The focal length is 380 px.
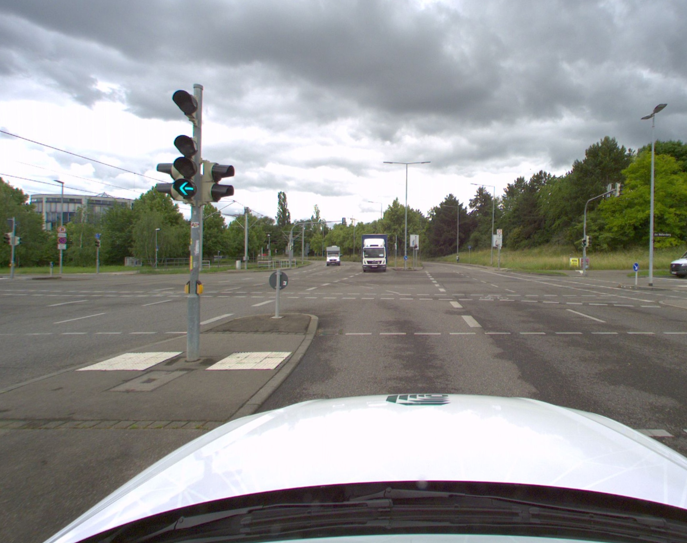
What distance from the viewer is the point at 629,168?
3943 cm

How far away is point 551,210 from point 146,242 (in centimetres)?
5537

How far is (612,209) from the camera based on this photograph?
40.3 m

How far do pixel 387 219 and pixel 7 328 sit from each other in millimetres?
54120

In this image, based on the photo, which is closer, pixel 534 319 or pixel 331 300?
pixel 534 319

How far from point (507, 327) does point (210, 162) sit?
6.11m

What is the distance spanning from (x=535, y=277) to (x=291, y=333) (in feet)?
71.8

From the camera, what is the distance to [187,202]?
5852 millimetres

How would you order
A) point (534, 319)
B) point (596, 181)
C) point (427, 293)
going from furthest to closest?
point (596, 181)
point (427, 293)
point (534, 319)

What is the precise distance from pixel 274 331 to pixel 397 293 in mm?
7999

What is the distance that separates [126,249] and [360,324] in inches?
2413

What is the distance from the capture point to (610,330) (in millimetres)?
6728

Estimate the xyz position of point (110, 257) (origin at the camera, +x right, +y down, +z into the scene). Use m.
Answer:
(-31.92, -2.18, 60.67)

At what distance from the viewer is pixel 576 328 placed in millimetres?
6896

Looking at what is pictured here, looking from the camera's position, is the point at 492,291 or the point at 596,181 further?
the point at 596,181

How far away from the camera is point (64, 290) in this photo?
21098 mm

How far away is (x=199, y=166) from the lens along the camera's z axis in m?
5.76

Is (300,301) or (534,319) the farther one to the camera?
(300,301)

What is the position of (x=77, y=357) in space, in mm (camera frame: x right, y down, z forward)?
(-3865, 1239, 6614)

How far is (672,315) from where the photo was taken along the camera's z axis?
7977 millimetres

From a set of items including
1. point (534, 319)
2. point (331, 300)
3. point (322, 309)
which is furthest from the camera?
point (331, 300)

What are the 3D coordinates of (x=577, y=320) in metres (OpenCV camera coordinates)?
(5.31, 1.12, 7.85)

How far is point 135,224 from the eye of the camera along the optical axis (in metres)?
53.2
